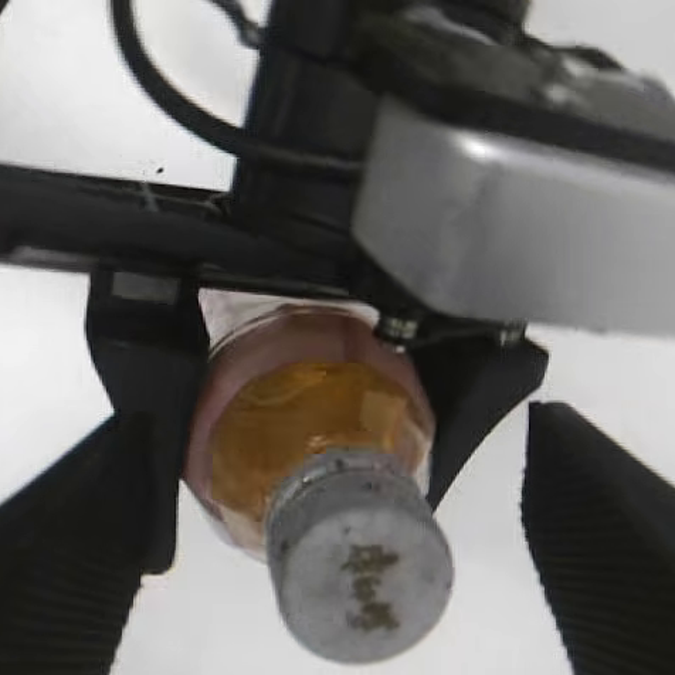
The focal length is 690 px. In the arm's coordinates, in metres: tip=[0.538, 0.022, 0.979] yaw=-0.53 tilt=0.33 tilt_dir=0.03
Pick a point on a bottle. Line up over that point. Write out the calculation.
Bottle: pixel (307, 411)
Spot straight below the gripper: (345, 460)
Error right in the picture ≈ -0.001 m
Error up in the picture ≈ -0.001 m
Picture right, in the arm's axes = (cos(yaw), sin(yaw)) = (cos(-0.53), sin(-0.53)) = (0.863, -0.506)
Picture up, in the arm's axes = (-sin(yaw), cos(yaw)) = (0.506, 0.863)
Move = error right · picture right + error up · picture up = -0.001 · (0.863, -0.506) + (-0.001) · (0.506, 0.863) = (-0.001, 0.000) m
New position = tip + move = (0.538, 0.022) + (-0.001, 0.000) = (0.537, 0.022) m
Length of the move = √((-0.001)² + 0.000²) = 0.001 m
Already lined up (within 0.02 m)? 0.001 < 0.02, so yes
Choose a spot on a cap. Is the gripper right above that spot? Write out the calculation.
Cap: pixel (360, 567)
Spot straight below the gripper: (345, 460)
Error right in the picture ≈ -0.002 m
Error up in the picture ≈ -0.010 m
Picture right, in the arm's axes = (cos(yaw), sin(yaw)) = (cos(-0.53), sin(-0.53)) = (0.863, -0.506)
Picture up, in the arm's axes = (-sin(yaw), cos(yaw)) = (0.506, 0.863)
Move = error right · picture right + error up · picture up = -0.002 · (0.863, -0.506) + (-0.010) · (0.506, 0.863) = (-0.007, -0.008) m
New position = tip + move = (0.538, 0.022) + (-0.007, -0.008) = (0.531, 0.014) m
Length of the move = √((-0.007)² + (-0.008)²) = 0.011 m
Lined up (within 0.02 m)? 0.011 < 0.02, so yes
